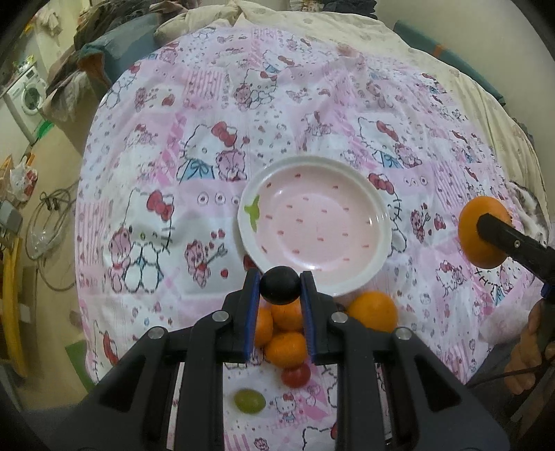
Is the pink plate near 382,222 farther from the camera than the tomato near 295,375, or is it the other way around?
the pink plate
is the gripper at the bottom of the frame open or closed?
It's partly open, with its fingertips on either side of a round black object.
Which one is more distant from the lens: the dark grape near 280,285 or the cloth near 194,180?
the cloth
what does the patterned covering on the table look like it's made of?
It looks like woven fabric.
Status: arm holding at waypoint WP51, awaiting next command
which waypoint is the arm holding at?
WP51
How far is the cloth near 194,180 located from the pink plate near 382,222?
26.4 cm
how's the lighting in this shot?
Bright and fairly even
